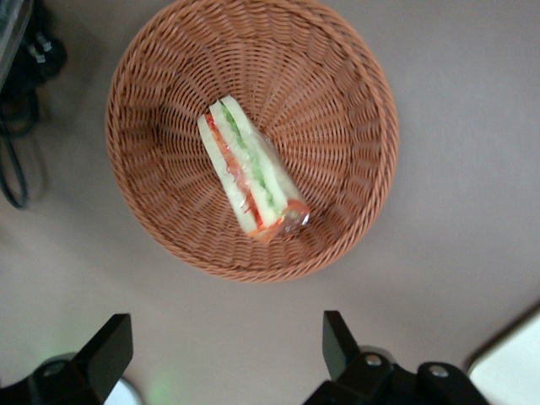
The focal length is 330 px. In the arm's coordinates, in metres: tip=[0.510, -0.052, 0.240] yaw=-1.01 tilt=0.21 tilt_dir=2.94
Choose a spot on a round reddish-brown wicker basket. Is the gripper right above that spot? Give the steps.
Round reddish-brown wicker basket: at (355, 93)
Going straight down, the gripper lands at: (275, 231)
Gap right in the picture ≈ 0.065 m
Gap up in the picture ≈ 0.106 m
Picture right, in the arm's axes = (cos(yaw), sin(yaw)) = (cos(-1.01), sin(-1.01)) = (0.532, -0.847)
Picture up, in the arm's axes = (-sin(yaw), cos(yaw)) = (0.847, 0.532)
Move = gap right × picture right + gap up × picture up = 0.065 × (0.532, -0.847) + 0.106 × (0.847, 0.532) = (0.124, 0.001) m
Goal = tip + move = (0.510, -0.052) + (0.124, 0.001) = (0.634, -0.051) m
Distance to move = √(0.124² + 0.001²) = 0.124 m
Lined up (within 0.02 m)? 0.124 ≥ 0.02, so no
